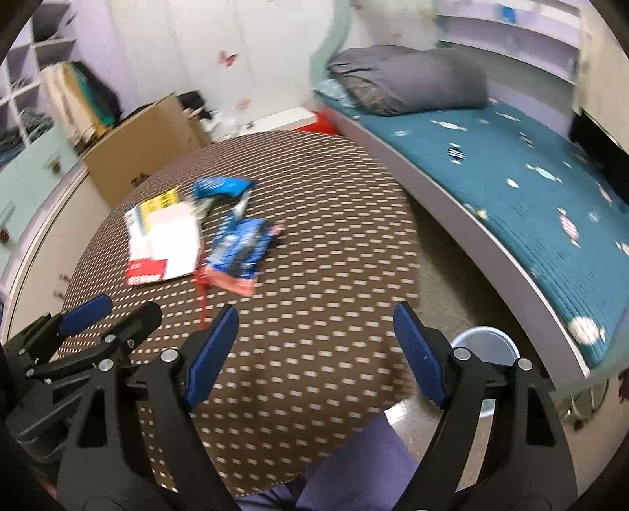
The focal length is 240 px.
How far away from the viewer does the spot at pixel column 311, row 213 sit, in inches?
around 9.9 inches
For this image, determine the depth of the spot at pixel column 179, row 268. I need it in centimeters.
around 22.5 centimeters
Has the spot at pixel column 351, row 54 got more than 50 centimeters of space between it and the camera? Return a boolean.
true
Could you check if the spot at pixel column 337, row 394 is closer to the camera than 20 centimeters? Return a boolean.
true
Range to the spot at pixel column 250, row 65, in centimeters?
around 120.5 centimeters
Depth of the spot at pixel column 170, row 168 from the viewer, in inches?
around 17.3 inches
